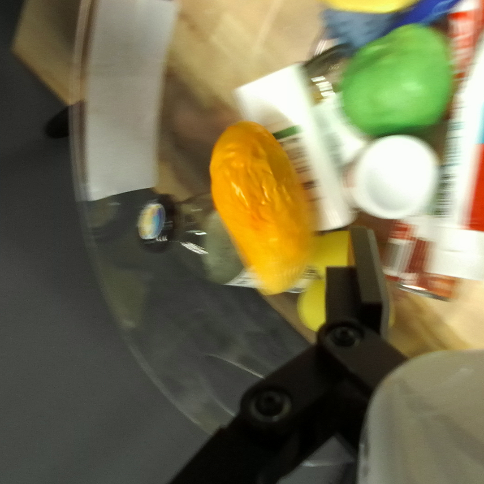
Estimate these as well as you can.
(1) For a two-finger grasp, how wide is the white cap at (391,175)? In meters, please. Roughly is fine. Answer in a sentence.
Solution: The width of the white cap at (391,175) is 0.05 m.
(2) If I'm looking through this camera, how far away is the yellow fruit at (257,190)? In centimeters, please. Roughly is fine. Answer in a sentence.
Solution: The z-distance from the camera to the yellow fruit at (257,190) is 30 cm.
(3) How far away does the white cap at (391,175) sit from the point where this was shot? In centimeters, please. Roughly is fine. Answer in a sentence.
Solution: The white cap at (391,175) appears at a camera distance of 28 cm.
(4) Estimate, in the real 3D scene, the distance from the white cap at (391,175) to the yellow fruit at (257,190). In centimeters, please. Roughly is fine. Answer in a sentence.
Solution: A straight line from the white cap at (391,175) to the yellow fruit at (257,190) would be 8 cm long.
